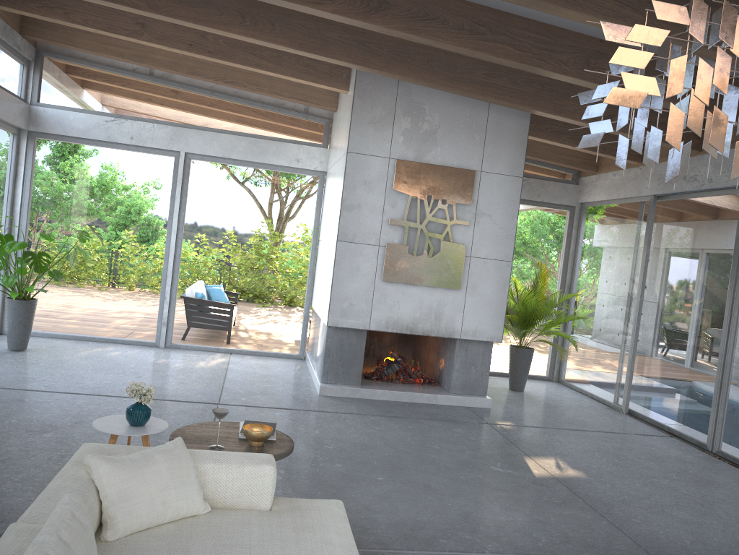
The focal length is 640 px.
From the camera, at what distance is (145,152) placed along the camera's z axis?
862 centimetres

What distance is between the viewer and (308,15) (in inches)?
244

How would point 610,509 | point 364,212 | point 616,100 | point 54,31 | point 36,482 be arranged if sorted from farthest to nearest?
point 54,31, point 364,212, point 610,509, point 36,482, point 616,100

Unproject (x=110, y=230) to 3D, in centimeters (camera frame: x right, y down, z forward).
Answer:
(-350, -64, 862)

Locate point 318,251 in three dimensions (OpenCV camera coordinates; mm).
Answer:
(-709, -367, 8917)

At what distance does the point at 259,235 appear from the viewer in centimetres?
897

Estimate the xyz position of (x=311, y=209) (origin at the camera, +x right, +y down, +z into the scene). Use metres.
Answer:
(-0.82, -0.97, 9.07)

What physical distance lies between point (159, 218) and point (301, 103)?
2482 mm

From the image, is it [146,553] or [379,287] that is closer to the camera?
[146,553]

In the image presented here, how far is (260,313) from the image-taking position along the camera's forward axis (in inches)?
355

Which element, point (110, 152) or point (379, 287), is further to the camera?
point (110, 152)

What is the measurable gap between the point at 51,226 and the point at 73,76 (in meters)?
1.99

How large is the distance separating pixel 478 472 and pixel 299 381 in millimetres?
3106

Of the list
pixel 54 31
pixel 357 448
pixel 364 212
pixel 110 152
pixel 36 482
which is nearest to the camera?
pixel 36 482

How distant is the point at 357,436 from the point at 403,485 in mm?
1152

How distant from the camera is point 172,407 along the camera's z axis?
5876 millimetres

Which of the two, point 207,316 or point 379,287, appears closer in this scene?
point 379,287

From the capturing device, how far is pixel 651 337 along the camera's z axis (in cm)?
779

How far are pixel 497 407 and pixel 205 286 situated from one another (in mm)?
4264

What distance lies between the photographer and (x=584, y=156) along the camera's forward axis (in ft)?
29.9

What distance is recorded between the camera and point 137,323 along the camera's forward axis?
8.76 metres

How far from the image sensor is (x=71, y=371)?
6.82m

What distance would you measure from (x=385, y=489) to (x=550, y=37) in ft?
12.8
